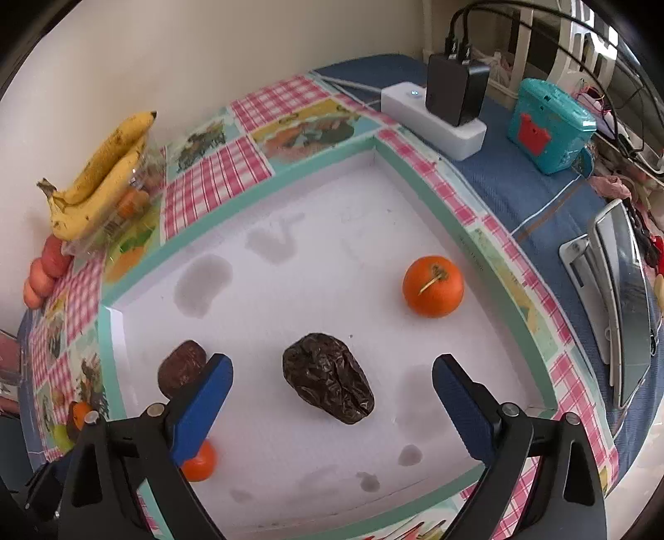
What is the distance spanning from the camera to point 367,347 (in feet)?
0.494

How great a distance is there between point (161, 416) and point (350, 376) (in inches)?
3.63

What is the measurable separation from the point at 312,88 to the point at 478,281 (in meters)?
0.329

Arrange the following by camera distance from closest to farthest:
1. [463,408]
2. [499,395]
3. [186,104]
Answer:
[463,408], [499,395], [186,104]

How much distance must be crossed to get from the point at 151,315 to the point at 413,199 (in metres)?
0.237

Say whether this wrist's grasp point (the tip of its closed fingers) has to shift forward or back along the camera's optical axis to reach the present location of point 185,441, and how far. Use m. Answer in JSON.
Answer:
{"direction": "back", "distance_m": 0.069}

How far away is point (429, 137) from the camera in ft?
0.675

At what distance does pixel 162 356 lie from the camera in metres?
0.171

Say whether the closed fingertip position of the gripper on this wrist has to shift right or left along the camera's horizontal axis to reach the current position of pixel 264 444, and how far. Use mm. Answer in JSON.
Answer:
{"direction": "left", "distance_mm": 44}

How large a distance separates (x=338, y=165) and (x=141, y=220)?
244 mm

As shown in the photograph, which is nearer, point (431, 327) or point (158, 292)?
point (431, 327)

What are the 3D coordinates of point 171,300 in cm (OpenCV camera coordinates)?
(-13.5, 1.3, 18.6)

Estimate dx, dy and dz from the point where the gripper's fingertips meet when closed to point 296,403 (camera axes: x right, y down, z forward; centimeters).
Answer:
(-2.3, 3.7, 1.6)

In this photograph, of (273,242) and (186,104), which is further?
(186,104)

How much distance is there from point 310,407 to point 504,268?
16.5 cm

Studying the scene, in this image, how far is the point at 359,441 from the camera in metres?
0.132

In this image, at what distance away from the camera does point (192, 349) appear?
0.487ft

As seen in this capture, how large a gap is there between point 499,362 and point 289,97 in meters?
0.380

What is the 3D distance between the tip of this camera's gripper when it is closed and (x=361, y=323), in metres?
0.035

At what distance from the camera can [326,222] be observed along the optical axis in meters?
0.185

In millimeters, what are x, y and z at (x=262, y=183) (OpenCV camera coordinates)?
(-51, -75, 173)

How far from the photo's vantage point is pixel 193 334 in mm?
172

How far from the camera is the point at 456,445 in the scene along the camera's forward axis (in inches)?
4.77

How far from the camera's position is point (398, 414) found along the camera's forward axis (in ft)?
0.441

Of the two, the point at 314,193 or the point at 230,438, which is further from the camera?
the point at 314,193

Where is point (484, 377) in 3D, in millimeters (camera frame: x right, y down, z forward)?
(96, 58, 132)

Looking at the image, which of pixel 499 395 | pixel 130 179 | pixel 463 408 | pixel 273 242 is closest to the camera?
pixel 463 408
